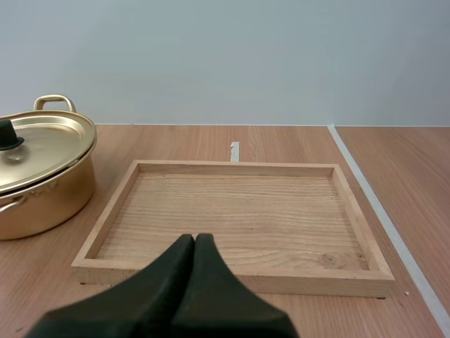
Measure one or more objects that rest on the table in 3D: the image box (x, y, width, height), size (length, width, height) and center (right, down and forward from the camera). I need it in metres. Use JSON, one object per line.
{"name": "wooden tray", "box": [72, 161, 322, 136], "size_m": [0.257, 0.158, 0.024], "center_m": [0.007, 0.049, 0.285]}

